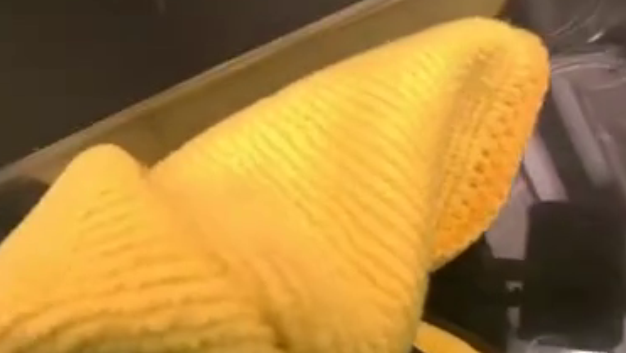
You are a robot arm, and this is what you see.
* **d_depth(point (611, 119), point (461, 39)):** 0.05 m
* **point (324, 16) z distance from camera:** 0.16 m
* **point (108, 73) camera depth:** 0.17 m
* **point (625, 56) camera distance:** 0.15 m
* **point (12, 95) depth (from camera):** 0.18 m
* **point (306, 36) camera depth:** 0.16 m
